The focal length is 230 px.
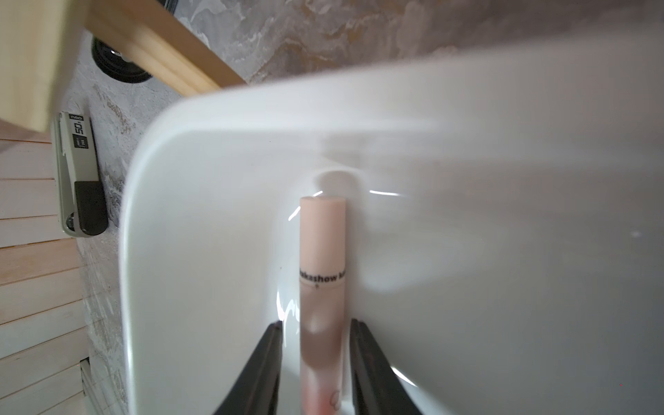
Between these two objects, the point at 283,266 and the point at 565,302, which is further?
the point at 283,266

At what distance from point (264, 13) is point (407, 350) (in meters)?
0.162

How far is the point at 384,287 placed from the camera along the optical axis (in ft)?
0.310

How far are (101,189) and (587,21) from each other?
0.427m

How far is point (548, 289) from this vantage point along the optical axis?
0.214 feet

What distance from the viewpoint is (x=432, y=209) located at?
0.081 metres

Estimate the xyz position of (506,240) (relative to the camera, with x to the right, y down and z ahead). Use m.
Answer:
(0.057, 0.010, 0.070)

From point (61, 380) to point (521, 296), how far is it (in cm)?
84.5

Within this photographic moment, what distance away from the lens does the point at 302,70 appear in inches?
4.31

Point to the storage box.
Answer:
(215, 180)

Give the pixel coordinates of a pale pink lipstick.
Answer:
(322, 251)

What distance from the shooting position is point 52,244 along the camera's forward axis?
0.485 meters

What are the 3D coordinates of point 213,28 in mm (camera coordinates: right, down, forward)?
(-66, -104, 146)

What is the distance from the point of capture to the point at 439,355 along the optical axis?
0.084m

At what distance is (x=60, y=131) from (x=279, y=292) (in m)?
0.384

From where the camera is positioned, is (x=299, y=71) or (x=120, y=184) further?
(x=120, y=184)

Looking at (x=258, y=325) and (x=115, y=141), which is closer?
(x=258, y=325)

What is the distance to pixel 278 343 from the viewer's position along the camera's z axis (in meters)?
0.081

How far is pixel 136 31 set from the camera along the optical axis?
6.4cm
